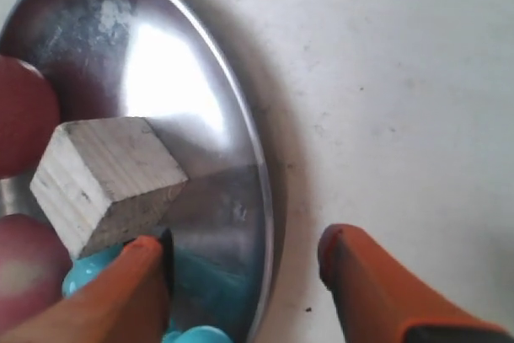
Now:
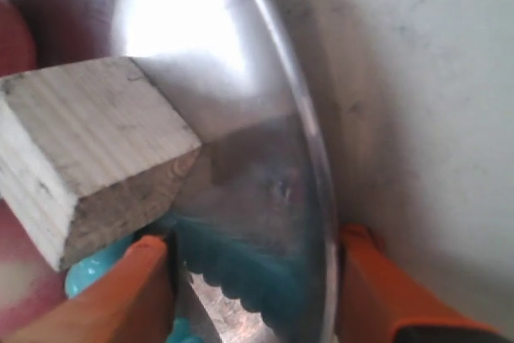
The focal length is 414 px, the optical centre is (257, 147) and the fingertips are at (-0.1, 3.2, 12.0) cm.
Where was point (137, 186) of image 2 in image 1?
[143, 202]
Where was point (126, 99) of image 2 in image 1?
[141, 144]
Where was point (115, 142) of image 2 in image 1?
[134, 171]
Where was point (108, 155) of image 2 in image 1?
[130, 179]
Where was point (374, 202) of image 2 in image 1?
[297, 223]
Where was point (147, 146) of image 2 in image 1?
[153, 176]
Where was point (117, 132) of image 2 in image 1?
[135, 165]
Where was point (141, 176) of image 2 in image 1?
[148, 195]
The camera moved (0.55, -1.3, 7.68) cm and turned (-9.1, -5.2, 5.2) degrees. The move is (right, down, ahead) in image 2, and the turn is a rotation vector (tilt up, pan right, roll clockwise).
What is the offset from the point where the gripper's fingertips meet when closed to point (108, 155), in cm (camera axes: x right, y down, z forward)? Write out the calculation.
In image 1: (130, 179)
Lens distortion: small
With the camera's turn undone = (130, 179) rotated by (9.1, 5.2, -5.2) degrees = (171, 123)
Shift in x = 171 - 108 = 63 px
Pixels from centre = 171 - 257 = -86 px
Depth = (focal length · move right - pixels from centre · move ahead) / shift = (414 · 0.55 - (-86) · 7.68) / 63 = (227.7 - (-660.48)) / 63 = 888.18 / 63 = 14.1 cm
Right of the camera = (x - centre x) · depth / focal length = (108 - 257) · 14.1 / 414 = -5.1 cm
Down from the camera = (y - centre y) · depth / focal length = (155 - 147) · 14.1 / 414 = 0.3 cm
From the fingertips = (right, down, depth) - fingertips = (-5.1, 0.3, 14.1) - (-0.1, 3.2, 12.0) = (-5.0, -2.9, 2.1) cm
Would closing now pinch that exact spot? no
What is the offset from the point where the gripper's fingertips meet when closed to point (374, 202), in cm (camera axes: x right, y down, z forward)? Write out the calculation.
In image 1: (297, 223)
Lens distortion: small
With the camera's turn undone = (297, 223) rotated by (9.1, 5.2, -5.2) degrees = (338, 151)
Shift in y = 151 - 202 = -51 px
Pixels from centre = 151 - 147 = 4 px
Depth = (focal length · move down - pixels from centre · move ahead) / shift = (414 · (-1.3) - 4 · 7.68) / (-51) = (-538.2 - 30.72) / (-51) = -568.92 / (-51) = 11.2 cm
Right of the camera = (x - centre x) · depth / focal length = (374 - 257) · 11.2 / 414 = 3.2 cm
Down from the camera = (y - centre y) · depth / focal length = (202 - 147) · 11.2 / 414 = 1.5 cm
From the fingertips = (right, down, depth) - fingertips = (3.2, 1.5, 11.2) - (-0.1, 3.2, 12.0) = (3.3, -1.7, -0.8) cm
Would closing now pinch that exact spot? no
